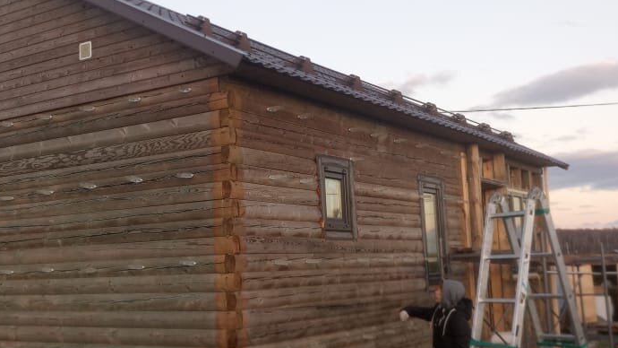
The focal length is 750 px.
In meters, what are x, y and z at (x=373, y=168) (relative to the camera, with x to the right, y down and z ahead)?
(0.97, -0.09, 11.68)

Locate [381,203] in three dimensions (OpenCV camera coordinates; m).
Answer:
(1.12, 0.45, 11.85)

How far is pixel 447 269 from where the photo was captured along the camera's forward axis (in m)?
13.7

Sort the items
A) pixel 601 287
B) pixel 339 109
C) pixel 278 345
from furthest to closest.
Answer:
pixel 601 287 > pixel 339 109 > pixel 278 345

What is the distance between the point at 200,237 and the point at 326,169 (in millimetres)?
2516

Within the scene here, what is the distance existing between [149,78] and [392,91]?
5680 millimetres

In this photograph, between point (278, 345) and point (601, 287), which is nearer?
point (278, 345)

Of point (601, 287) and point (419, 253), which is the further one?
point (601, 287)

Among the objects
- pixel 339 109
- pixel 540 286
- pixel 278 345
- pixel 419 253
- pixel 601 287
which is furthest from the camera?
pixel 601 287

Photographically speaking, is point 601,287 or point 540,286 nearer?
point 540,286

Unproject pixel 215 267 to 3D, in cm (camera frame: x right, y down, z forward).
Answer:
(-105, 105, 841)

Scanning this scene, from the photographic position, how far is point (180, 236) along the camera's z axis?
8718 mm

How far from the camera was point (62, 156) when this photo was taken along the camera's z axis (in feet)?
32.4

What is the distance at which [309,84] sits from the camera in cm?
939

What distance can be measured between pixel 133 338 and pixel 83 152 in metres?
2.53

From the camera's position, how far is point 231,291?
27.3 ft

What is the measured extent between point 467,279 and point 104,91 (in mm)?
8194

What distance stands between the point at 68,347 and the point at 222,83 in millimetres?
4014

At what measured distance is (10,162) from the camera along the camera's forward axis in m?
10.4

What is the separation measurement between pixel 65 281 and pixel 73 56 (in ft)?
9.93

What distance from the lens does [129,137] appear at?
9.31 m

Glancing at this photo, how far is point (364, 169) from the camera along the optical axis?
11443 millimetres

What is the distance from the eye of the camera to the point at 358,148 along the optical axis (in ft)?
37.3
